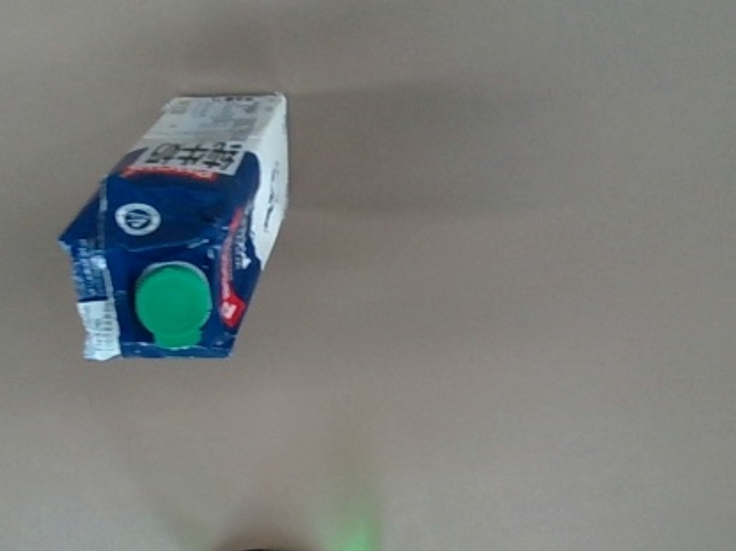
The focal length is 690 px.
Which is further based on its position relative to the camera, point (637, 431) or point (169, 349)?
point (637, 431)

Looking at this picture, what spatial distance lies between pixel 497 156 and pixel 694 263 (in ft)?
0.537

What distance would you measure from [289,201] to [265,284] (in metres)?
0.070

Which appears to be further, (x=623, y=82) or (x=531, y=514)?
(x=531, y=514)

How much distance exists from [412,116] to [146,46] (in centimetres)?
17.5

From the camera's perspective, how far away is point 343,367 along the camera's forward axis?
0.549 metres

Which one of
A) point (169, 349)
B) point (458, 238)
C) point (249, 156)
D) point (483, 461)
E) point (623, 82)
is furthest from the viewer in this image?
point (483, 461)

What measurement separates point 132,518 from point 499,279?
0.422 meters

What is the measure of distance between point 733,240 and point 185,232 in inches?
15.23

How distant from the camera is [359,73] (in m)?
0.442

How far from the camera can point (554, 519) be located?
62.9 cm

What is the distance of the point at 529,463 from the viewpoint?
595 mm

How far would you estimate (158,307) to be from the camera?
28.5 cm

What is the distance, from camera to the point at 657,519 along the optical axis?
2.053ft

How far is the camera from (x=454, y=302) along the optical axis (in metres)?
0.520

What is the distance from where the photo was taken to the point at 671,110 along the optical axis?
1.486 ft

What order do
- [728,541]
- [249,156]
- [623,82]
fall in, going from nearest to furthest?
[249,156]
[623,82]
[728,541]

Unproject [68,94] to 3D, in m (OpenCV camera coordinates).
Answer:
(-0.199, -0.120, 0.448)

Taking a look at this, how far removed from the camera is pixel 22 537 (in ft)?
2.158

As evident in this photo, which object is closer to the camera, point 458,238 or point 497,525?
point 458,238

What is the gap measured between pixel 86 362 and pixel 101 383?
24 millimetres

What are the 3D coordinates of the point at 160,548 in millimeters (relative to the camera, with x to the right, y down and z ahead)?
(-209, 276, 659)

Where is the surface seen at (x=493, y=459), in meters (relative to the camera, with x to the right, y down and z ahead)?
(0.108, 0.160, 0.594)
